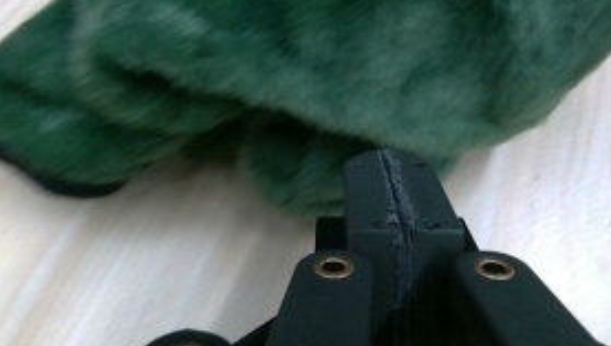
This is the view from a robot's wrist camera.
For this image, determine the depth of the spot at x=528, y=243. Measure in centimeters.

~14.6cm

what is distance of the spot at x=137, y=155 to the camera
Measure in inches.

~5.1in

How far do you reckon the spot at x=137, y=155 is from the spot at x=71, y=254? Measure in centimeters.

~4.2cm

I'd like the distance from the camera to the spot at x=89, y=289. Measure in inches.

~5.6in

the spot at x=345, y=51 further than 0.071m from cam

yes

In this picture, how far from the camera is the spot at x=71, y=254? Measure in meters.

~0.147m

